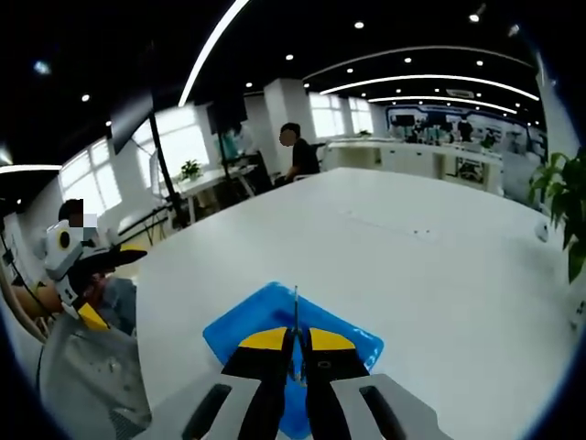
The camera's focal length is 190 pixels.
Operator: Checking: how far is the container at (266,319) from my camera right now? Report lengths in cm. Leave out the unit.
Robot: 25.5
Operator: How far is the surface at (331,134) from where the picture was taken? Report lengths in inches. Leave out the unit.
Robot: 200.6
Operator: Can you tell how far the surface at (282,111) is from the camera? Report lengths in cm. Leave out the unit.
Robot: 342.6
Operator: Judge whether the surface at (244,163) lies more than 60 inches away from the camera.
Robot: yes
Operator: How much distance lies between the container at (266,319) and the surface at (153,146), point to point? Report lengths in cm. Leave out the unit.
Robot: 438.3
